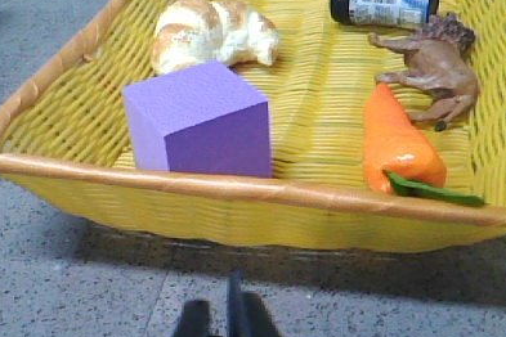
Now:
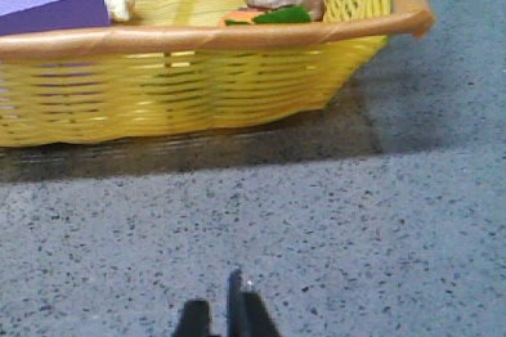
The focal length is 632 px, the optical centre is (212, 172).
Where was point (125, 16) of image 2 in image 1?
[269, 62]
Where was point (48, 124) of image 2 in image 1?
[202, 226]
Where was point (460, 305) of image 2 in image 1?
out of view
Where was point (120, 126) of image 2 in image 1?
[271, 242]
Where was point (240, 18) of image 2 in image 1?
[390, 103]
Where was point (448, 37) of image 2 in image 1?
out of view
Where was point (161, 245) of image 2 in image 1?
out of view
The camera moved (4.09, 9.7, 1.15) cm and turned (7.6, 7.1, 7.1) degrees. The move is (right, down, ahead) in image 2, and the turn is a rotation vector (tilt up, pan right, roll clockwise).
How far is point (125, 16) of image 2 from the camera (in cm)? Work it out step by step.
Match in image 1: (269, 62)
Lens distortion: small
With the camera's turn undone = (269, 62) rotated by (-7.6, -7.1, -7.1) degrees = (182, 146)
Parallax in y = 146 - 16 = 130 px
Pixels from centre = 146 - 172 = -26 px
Depth = (focal length × move down - pixels from centre × move ahead) / parallax = (632 × 9.7 - (-26) × 1.15) / 130 = (6130.4 - (-29.9)) / 130 = 6160.3 / 130 = 47.4 cm
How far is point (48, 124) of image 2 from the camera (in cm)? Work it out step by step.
Match in image 1: (202, 226)
Lens distortion: small
With the camera's turn undone = (202, 226) rotated by (-7.6, -7.1, -7.1) degrees = (134, 319)
Parallax in y = 319 - 124 = 195 px
Pixels from centre = 319 - 172 = 147 px
Depth = (focal length × move down - pixels from centre × move ahead) / parallax = (632 × 9.7 - 147 × 1.15) / 195 = (6130.4 - 169.05) / 195 = 5961.35 / 195 = 30.6 cm
